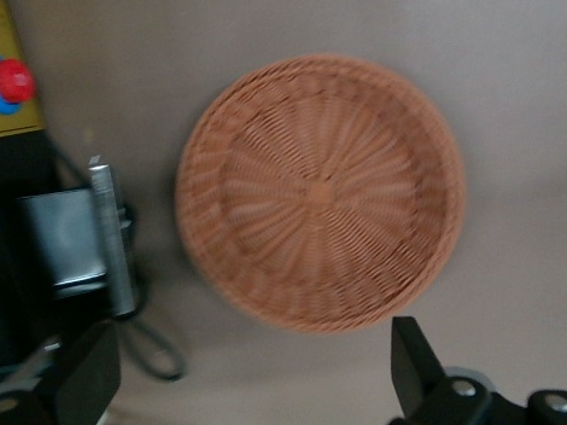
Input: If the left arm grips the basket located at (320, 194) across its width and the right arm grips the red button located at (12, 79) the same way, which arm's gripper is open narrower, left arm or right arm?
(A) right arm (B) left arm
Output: (A)
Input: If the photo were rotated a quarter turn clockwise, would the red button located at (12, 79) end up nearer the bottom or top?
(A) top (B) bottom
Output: (A)
